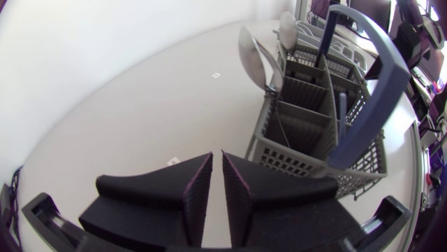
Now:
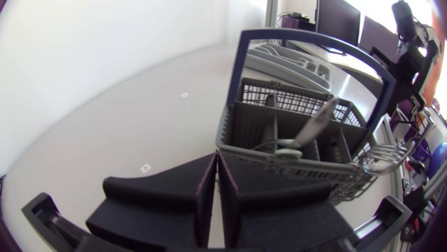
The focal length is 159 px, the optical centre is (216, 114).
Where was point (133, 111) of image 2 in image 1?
[158, 93]
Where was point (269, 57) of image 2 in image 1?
[305, 37]
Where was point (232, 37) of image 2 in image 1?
[262, 12]
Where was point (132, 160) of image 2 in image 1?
[156, 152]
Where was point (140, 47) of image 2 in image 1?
[163, 22]
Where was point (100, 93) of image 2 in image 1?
[121, 73]
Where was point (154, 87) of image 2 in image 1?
[181, 65]
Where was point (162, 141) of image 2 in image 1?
[191, 130]
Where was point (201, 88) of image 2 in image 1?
[233, 68]
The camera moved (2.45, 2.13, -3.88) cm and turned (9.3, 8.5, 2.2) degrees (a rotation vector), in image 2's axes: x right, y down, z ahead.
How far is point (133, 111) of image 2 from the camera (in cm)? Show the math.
Same point in image 1: (158, 93)
Lens distortion: too large to triangulate
Depth by eye ≈ 36.8 cm
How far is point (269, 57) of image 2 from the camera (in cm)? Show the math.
Same point in image 1: (305, 37)
Lens distortion: too large to triangulate
Depth by eye ≈ 56.3 cm
